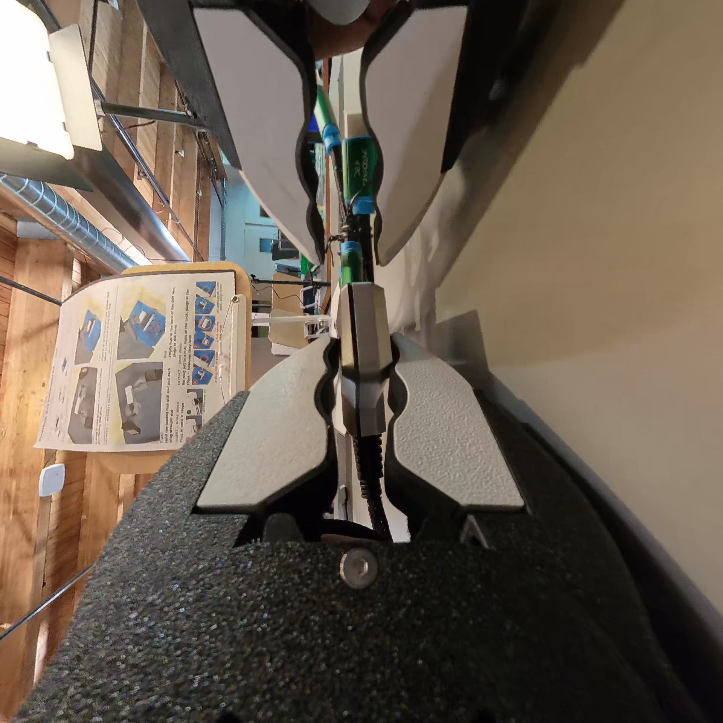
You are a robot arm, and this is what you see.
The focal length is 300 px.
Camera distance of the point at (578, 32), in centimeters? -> Roughly 7.6 centimeters.
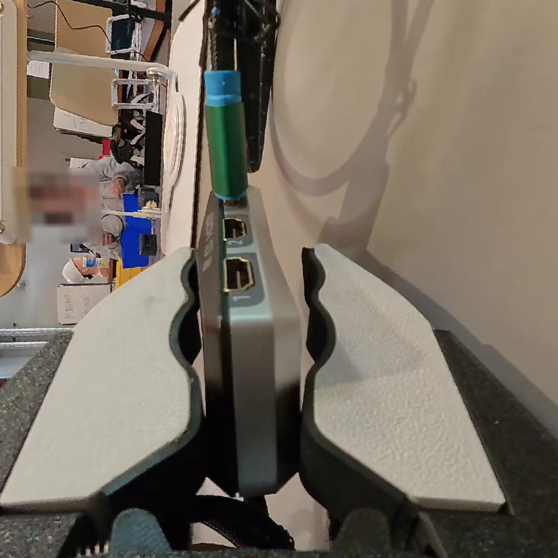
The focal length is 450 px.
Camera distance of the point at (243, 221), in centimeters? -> Roughly 11.4 centimeters.
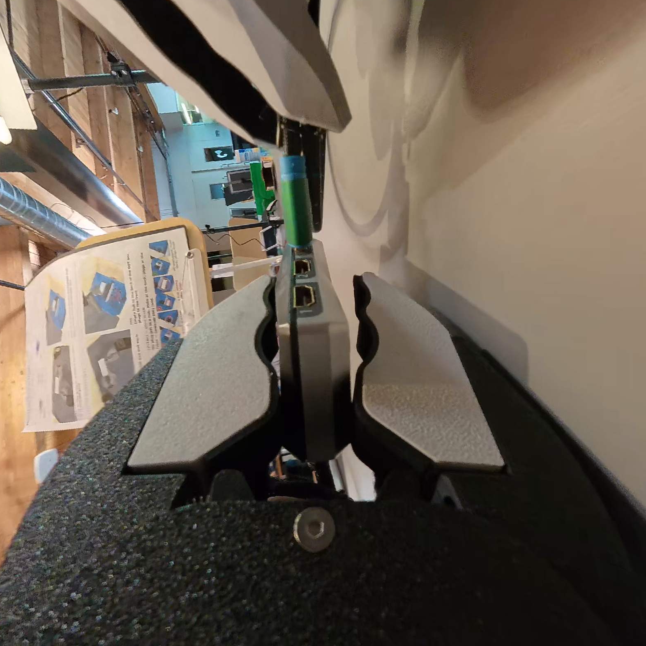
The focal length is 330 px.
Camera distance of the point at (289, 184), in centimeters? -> Roughly 11.6 centimeters.
